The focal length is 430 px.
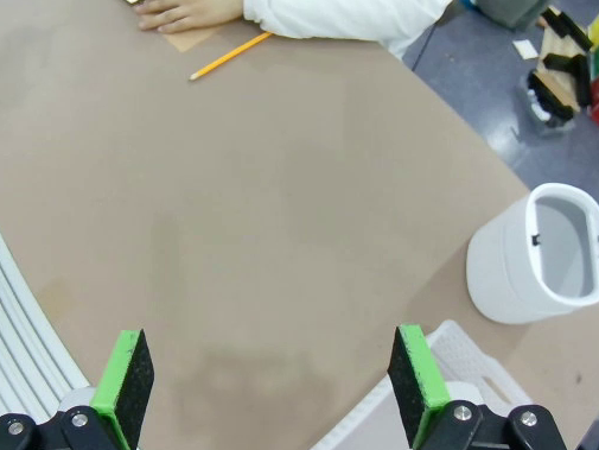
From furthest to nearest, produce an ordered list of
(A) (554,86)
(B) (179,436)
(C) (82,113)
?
(A) (554,86) → (C) (82,113) → (B) (179,436)

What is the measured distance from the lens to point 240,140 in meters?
0.533

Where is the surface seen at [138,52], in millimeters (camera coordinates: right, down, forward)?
(-233, -250, 562)

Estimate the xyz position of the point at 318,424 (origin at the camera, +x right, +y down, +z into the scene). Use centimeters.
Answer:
(2.2, 21.7, 43.6)

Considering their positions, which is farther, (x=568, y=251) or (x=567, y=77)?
(x=567, y=77)

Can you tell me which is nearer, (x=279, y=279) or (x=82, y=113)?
(x=279, y=279)

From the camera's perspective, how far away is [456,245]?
0.526 m

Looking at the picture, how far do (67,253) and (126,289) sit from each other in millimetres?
89

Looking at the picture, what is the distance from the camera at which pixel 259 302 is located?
472 mm

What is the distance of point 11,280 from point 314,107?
533 millimetres

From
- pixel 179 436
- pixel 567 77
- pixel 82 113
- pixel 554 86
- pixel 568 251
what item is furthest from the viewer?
pixel 567 77

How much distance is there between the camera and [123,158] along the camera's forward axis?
50.7 centimetres

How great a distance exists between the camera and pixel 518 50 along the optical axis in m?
1.899

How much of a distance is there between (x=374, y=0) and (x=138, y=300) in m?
0.507

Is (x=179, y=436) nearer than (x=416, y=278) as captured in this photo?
Yes

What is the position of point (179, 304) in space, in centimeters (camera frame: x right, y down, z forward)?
(-13.2, 8.9, 46.0)

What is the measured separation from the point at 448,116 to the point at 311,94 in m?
0.204

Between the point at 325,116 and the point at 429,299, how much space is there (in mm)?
270

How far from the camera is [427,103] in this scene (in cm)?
59.2

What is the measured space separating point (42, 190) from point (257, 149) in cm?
28.5

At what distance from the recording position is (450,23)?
1.898m

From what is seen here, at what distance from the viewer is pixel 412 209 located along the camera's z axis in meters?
0.533

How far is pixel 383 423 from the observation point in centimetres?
44.3
